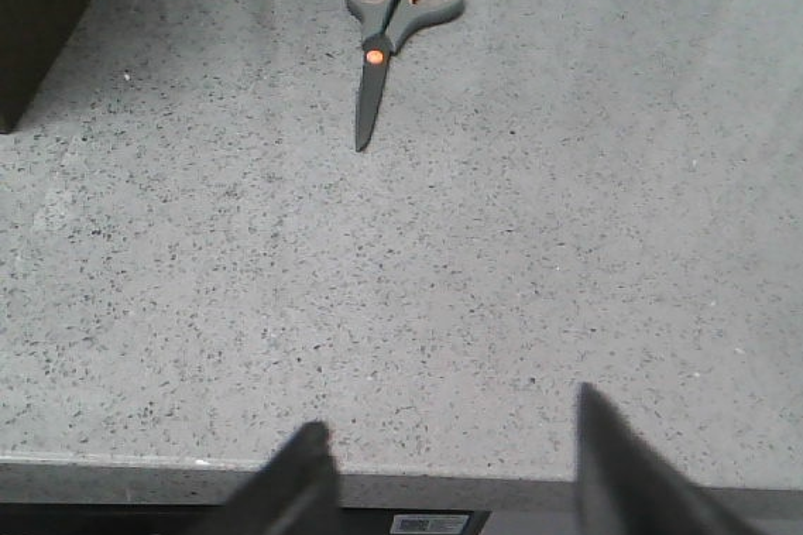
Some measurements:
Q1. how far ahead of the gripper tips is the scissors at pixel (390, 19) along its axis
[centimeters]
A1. Approximately 39.7 cm.

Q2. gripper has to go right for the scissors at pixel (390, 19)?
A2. No.

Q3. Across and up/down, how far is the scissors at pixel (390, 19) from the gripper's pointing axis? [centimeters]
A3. Left 4.4 cm / up 6.9 cm.

